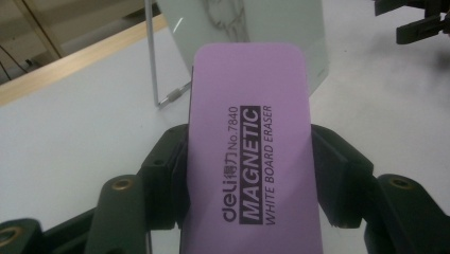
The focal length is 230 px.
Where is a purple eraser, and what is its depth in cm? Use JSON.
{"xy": [254, 212], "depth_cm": 7.6}
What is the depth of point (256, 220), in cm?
7.5
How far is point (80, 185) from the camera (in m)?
0.231
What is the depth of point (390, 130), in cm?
26.1
